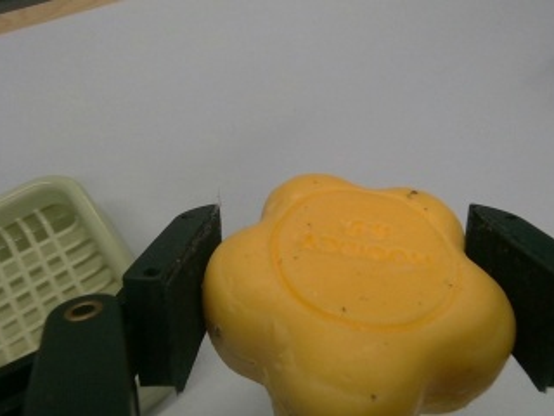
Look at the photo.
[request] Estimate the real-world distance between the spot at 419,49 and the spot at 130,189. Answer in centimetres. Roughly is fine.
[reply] I get 26 centimetres.
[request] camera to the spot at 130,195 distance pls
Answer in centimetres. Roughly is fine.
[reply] The camera is 23 centimetres from the spot at 130,195.
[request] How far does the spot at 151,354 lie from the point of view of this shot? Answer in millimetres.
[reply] Estimated at 70 millimetres.
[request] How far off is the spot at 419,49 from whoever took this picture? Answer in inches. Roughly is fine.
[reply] 12 inches.
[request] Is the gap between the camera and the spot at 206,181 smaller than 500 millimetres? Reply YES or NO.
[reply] YES
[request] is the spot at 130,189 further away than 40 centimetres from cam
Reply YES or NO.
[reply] NO
